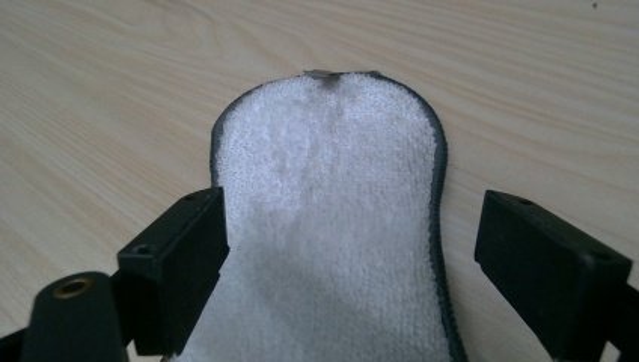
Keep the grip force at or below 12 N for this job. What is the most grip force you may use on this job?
12 N
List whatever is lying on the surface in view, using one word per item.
Pad
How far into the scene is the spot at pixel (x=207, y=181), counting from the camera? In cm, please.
Roughly 14.9 cm
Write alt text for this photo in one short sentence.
A fuzzy white pad with dark edging lies on a pale wood-grain surface between two open black gripper fingers.
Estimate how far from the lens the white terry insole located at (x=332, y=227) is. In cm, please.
Roughly 12.9 cm
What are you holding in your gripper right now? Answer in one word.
Nothing
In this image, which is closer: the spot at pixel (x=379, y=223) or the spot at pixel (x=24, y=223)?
The spot at pixel (x=379, y=223)
